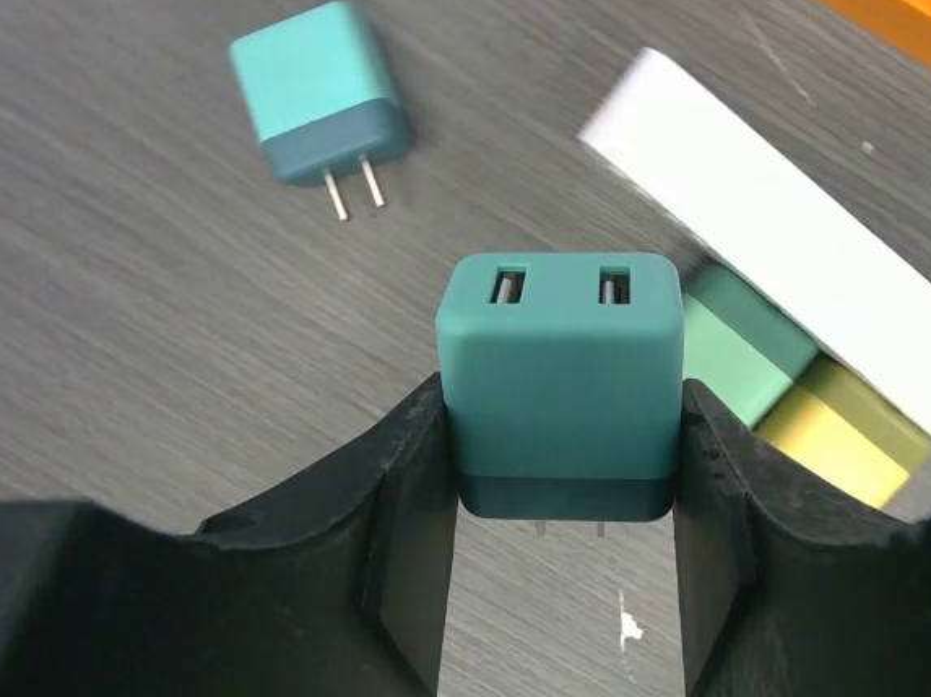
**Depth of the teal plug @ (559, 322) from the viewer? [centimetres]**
Its depth is about 10.9 cm.

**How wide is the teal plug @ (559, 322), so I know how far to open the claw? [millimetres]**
Looks like 39 mm.

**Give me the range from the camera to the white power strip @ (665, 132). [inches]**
Looks like 7.5 in.

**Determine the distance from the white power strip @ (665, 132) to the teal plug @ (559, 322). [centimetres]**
roughly 10.0 cm

